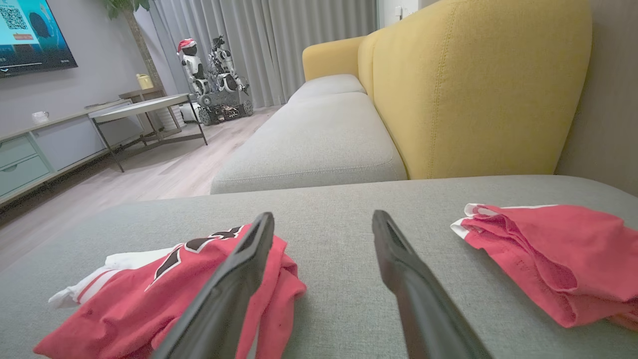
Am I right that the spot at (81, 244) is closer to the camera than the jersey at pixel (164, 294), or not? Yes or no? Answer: no
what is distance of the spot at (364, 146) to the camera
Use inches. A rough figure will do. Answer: 28in.
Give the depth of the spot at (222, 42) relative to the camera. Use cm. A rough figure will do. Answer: About 314cm.
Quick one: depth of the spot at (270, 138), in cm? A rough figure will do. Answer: It's roughly 85cm from the lens.
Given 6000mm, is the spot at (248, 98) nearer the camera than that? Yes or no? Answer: yes
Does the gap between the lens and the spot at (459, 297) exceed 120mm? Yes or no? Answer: yes
